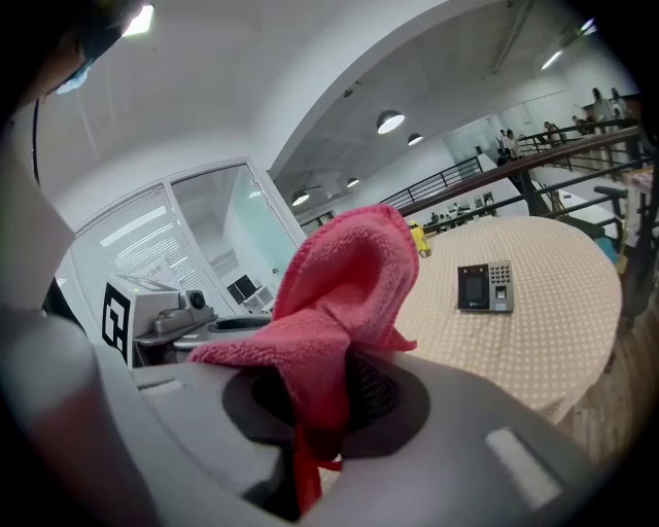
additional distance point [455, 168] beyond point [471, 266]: 14.8 ft
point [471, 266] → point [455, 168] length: 25.3 ft
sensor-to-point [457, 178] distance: 16.6 ft
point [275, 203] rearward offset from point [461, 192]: 3.2 ft
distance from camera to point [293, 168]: 15.8 ft
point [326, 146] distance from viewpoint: 14.9 ft
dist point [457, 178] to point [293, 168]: 22.0 ft
